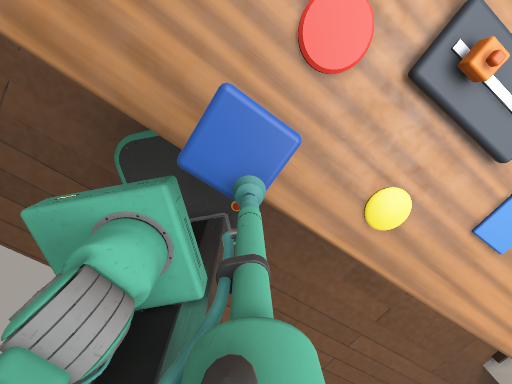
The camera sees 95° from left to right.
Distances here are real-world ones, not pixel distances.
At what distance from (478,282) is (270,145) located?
23.34 inches

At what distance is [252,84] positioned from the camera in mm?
350

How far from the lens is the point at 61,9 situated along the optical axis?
1.015 ft

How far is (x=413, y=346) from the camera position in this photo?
1711 mm

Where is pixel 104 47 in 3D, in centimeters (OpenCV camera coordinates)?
(-21.0, -20.0, 32.6)

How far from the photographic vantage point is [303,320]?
5.175ft

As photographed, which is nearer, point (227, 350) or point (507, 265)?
point (227, 350)

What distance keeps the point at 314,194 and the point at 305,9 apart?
27.1 cm

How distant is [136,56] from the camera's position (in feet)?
1.087

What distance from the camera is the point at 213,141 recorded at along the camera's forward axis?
8.34 inches

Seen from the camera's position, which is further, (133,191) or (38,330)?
(133,191)

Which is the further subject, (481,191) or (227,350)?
(481,191)

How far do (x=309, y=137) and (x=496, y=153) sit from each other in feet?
1.004

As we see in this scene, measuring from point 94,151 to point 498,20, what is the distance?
4.520 ft

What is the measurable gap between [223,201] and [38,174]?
970 millimetres

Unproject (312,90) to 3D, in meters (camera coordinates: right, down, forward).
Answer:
(0.086, -0.154, 0.356)

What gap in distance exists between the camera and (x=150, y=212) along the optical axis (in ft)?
1.558

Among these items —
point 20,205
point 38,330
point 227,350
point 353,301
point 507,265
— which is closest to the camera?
point 227,350

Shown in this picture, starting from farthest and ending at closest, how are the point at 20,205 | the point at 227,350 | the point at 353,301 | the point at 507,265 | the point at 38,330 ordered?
the point at 353,301 → the point at 20,205 → the point at 507,265 → the point at 38,330 → the point at 227,350

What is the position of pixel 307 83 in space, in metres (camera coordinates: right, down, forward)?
(0.077, -0.163, 0.353)

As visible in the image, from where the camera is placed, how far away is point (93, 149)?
113.3cm

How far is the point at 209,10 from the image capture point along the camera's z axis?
12.45 inches

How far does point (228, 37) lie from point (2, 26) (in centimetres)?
30.0
